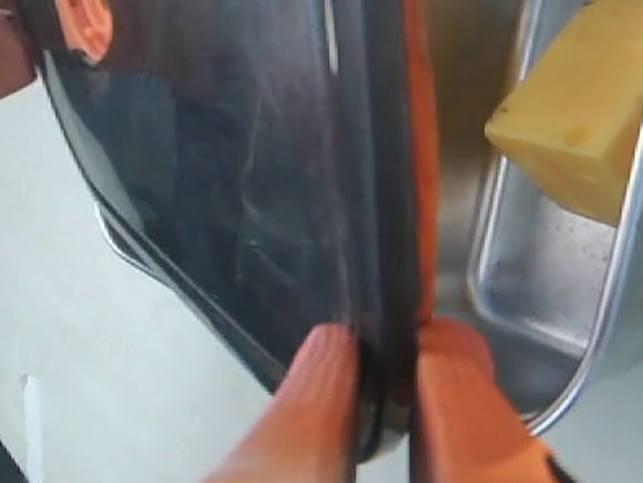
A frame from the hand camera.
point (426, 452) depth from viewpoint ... 8.5 centimeters
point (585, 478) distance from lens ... 23.4 centimeters
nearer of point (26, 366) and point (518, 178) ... point (518, 178)
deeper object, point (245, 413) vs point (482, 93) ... point (245, 413)
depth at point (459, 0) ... 23.6 centimeters
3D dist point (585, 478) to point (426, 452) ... 16.9 centimeters
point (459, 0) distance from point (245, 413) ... 19.4 centimeters
